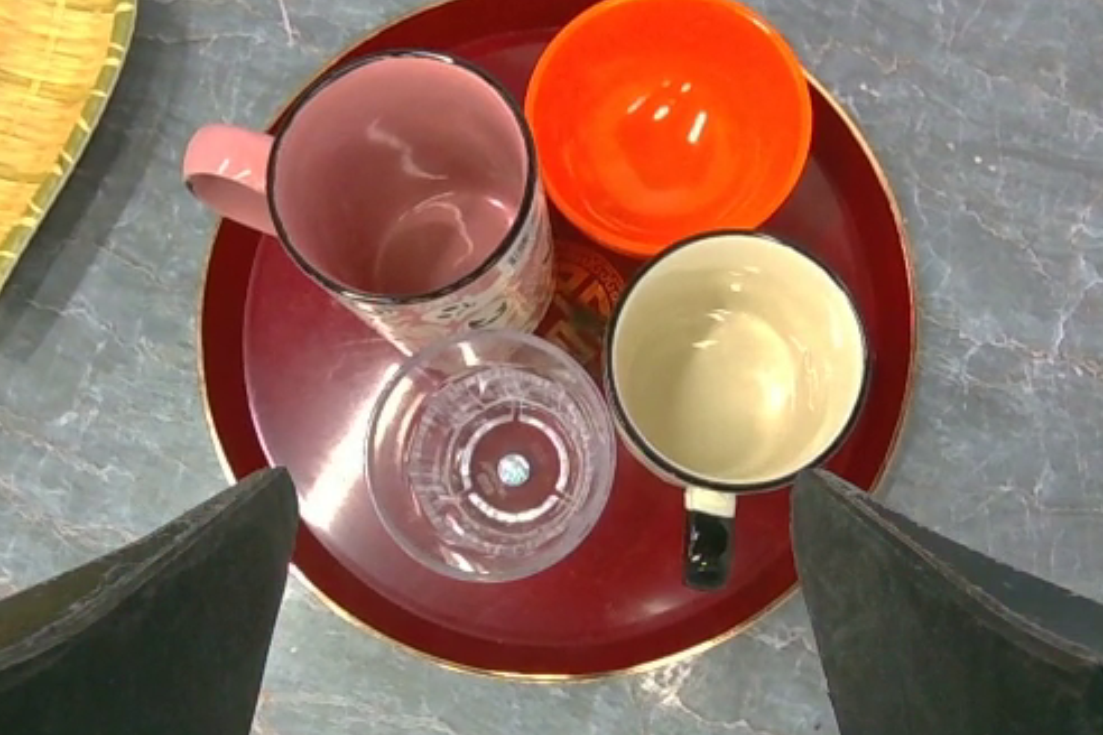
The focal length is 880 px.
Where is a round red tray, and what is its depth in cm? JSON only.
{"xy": [294, 370], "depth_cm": 38.9}
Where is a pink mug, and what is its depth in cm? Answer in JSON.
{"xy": [400, 184], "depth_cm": 35.4}
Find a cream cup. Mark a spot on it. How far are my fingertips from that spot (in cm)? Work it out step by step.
Where the fingertips would meet: at (540, 489), depth ≈ 14.9 cm
Cream cup: at (738, 355), depth ≈ 36.9 cm
Forward = object depth - fingertip depth = 36.9 - 14.9 = 22.0 cm
Right of the fingertips ≈ 8.0 cm
Down from the fingertips ≈ -2.6 cm
Total distance = √(forward² + right² + down²) = √(22.0² + 8.0² + (-2.6)²) = 23.6 cm
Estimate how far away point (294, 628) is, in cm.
37.5
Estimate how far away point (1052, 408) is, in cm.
37.1
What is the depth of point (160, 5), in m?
0.43
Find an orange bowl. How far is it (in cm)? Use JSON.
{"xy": [669, 101], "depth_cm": 36.5}
